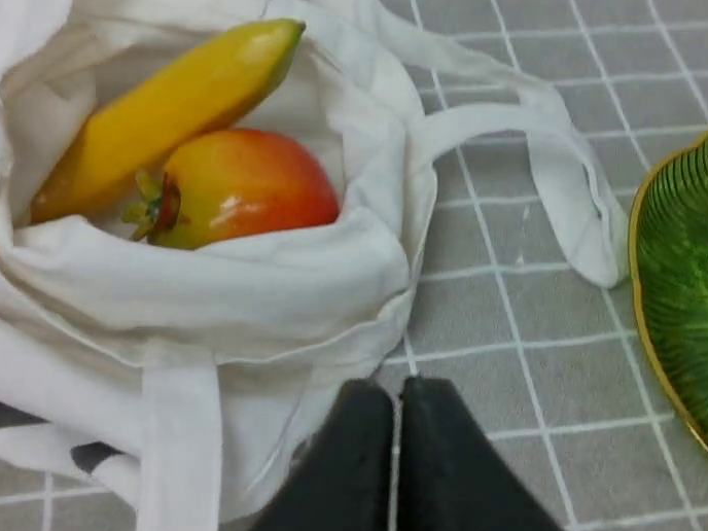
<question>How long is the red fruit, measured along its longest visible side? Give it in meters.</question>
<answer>0.069 metres</answer>
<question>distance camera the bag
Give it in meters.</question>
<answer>0.317 metres</answer>
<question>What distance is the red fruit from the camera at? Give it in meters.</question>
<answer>0.350 metres</answer>
